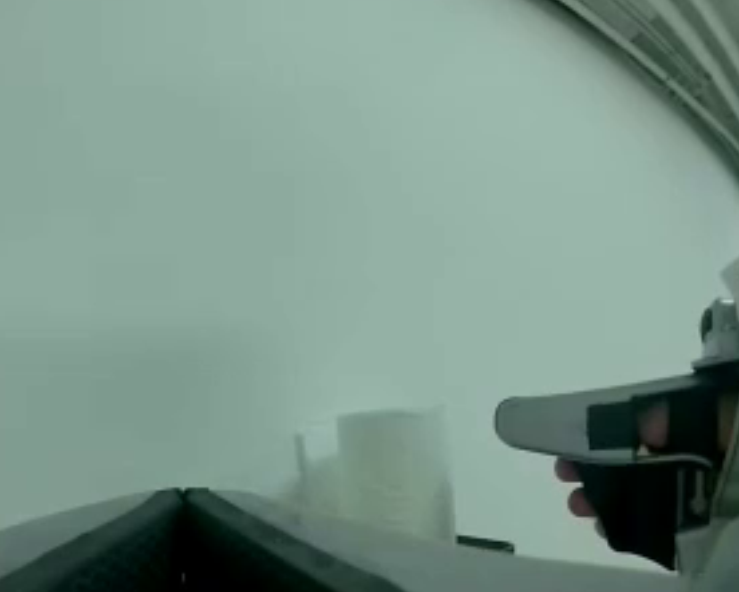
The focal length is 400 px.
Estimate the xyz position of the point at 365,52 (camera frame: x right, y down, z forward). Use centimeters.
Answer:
(1.7, -34.3, 55.3)

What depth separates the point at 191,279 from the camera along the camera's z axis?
10.76 inches

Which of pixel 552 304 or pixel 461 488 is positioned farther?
pixel 552 304

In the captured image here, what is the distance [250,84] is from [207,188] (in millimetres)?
164

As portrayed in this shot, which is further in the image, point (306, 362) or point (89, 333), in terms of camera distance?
point (306, 362)

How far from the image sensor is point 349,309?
34.1 centimetres

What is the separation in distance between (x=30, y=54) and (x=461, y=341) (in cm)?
51.2

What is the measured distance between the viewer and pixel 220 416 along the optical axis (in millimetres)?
249

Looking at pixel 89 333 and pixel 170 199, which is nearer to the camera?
pixel 89 333

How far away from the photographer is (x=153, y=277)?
0.845 ft

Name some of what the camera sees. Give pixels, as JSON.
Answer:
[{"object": "roll", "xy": [394, 472]}]

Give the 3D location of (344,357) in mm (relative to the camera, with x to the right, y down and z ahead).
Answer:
(-18, 47, 320)

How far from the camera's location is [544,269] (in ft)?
1.756

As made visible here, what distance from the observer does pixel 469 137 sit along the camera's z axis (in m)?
0.579

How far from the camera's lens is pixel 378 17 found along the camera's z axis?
64.1 centimetres

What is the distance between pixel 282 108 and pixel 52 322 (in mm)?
320

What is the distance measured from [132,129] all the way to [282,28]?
0.298 m

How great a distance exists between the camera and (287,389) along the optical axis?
0.283 m
